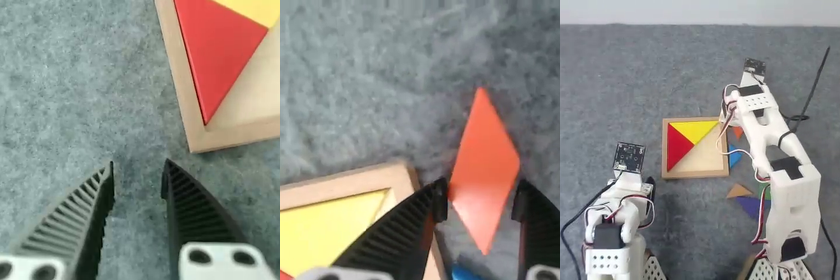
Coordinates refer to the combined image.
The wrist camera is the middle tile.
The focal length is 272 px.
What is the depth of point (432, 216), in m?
0.109
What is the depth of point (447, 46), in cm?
10.6
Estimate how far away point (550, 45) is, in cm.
10.2
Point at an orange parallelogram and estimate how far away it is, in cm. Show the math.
Pixel: (483, 165)
Endpoints: (455, 162), (514, 180)
Apparent size = √((514 − 455)² + (180 − 162)²) = 62 px
True size ≈ 2.5 cm
Distance = focal length × true size ÷ apparent size = 272 × 2.5 ÷ 62 = 11.0 cm
